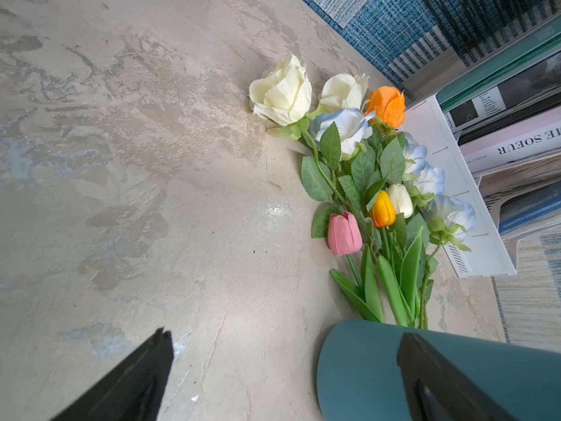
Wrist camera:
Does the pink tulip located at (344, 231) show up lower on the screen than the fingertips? no
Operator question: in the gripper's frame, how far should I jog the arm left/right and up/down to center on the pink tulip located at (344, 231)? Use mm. right: 59 millimeters, down: 49 millimeters
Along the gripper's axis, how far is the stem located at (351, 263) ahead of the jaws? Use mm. around 153 millimeters
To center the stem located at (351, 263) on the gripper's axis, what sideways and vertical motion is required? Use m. right: 0.070 meters, down: 0.086 meters
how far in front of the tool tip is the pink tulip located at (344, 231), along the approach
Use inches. around 6.2 inches
